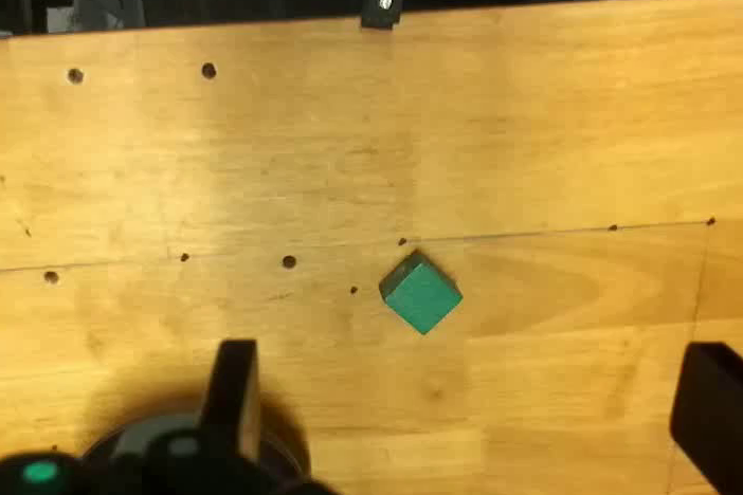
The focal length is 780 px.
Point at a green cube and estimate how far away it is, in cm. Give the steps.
Pixel: (419, 292)
Edge pixels: (395, 269), (444, 317)
Size in pixels = √((444 − 395)² + (317 − 269)²) = 69 px
Actual size ≈ 4.6 cm
Distance from the camera = focal length × actual size / size in pixels = 780 × 4.6 / 69 = 52.0 cm
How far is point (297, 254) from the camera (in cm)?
52.1
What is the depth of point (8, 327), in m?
0.532
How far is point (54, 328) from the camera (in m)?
0.533
